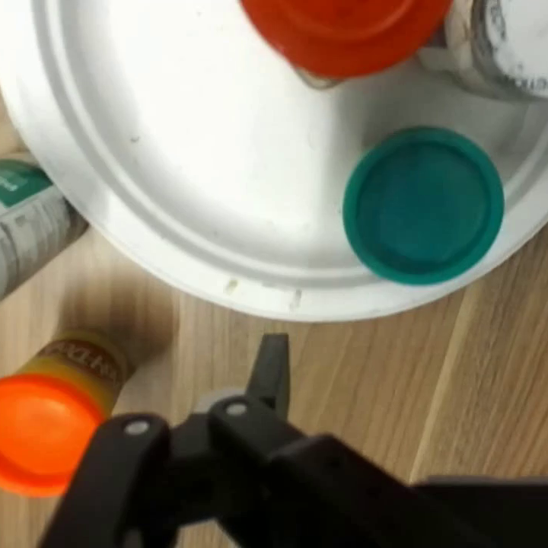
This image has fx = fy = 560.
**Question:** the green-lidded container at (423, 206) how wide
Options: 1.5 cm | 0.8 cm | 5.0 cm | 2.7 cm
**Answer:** 5.0 cm

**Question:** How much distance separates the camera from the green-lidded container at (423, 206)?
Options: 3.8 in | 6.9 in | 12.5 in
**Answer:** 6.9 in

